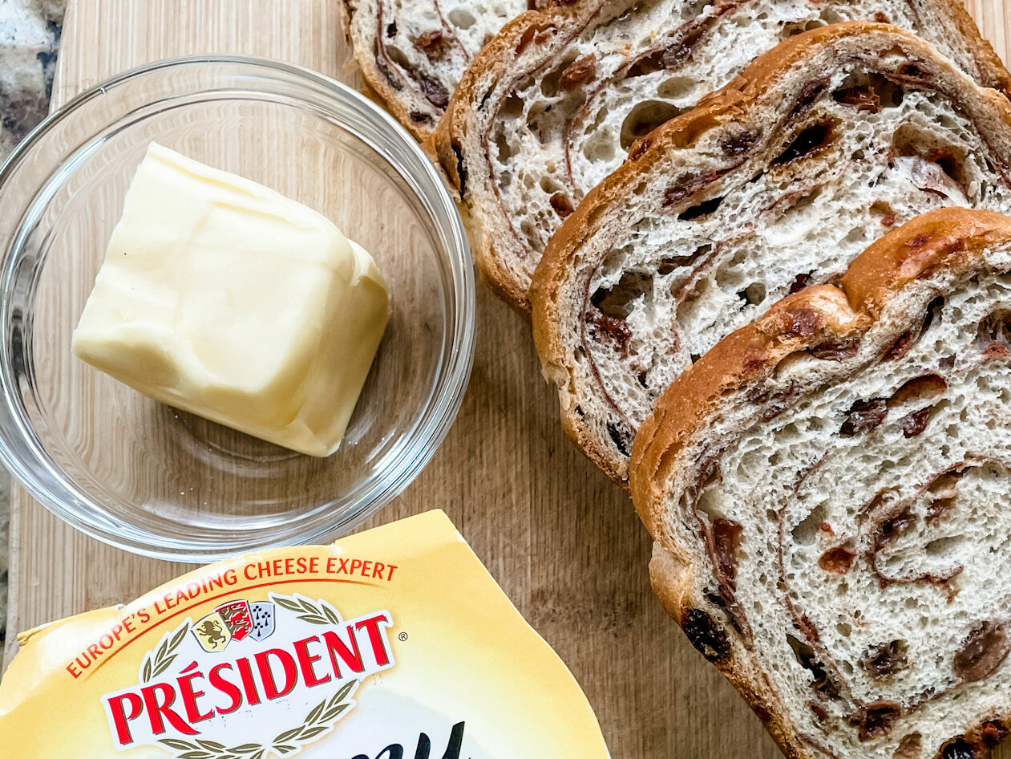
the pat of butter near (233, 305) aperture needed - 0.042 m.
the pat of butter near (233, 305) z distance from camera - 0.370 m.
